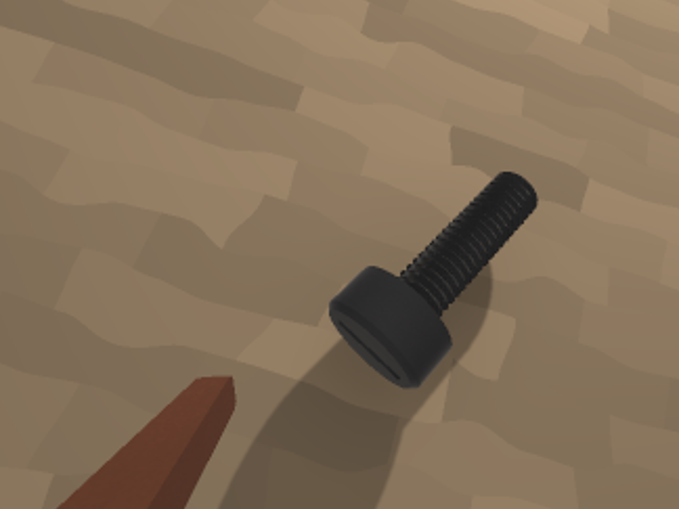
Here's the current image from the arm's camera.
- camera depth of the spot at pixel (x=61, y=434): 6.5 in
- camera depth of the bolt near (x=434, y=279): 6.2 in
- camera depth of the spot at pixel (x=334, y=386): 6.7 in
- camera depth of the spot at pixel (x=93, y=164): 7.8 in
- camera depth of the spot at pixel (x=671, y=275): 7.5 in
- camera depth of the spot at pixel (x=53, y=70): 8.3 in
